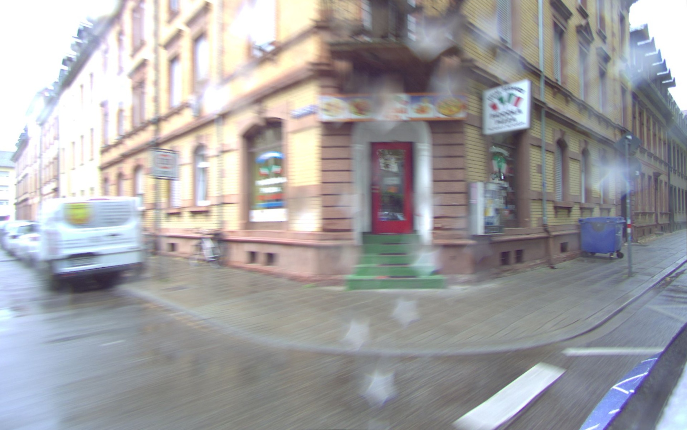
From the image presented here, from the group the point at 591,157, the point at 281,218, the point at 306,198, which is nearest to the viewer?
the point at 306,198

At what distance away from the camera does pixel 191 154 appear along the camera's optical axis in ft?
37.9

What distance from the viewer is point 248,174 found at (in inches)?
369

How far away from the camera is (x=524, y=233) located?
28.2ft

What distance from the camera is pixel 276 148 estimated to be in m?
8.65

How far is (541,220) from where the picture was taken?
9.53 m

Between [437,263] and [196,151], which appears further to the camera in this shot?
[196,151]

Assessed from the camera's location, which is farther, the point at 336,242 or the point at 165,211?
the point at 165,211

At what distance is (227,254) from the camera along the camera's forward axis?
9.77 metres

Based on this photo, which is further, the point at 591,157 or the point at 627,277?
the point at 591,157

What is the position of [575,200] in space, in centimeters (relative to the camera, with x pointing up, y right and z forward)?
(32, 747, 1121)

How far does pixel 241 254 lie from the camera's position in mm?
9210

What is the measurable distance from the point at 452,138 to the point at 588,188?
9185mm

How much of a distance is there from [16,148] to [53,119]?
26446 mm

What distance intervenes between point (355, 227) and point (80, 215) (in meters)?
5.84

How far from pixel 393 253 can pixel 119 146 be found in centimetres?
1615

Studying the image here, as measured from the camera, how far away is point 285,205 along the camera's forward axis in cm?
816

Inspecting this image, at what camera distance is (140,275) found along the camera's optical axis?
840cm

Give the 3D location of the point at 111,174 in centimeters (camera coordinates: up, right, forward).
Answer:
(182, -1174, 1836)

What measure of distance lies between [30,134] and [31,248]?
1998 inches

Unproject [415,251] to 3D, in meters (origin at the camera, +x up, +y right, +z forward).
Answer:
(-0.77, 1.54, 7.12)

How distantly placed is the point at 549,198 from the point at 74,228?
11.8 metres

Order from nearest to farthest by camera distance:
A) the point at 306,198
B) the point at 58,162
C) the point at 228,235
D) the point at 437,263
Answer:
the point at 437,263, the point at 306,198, the point at 228,235, the point at 58,162
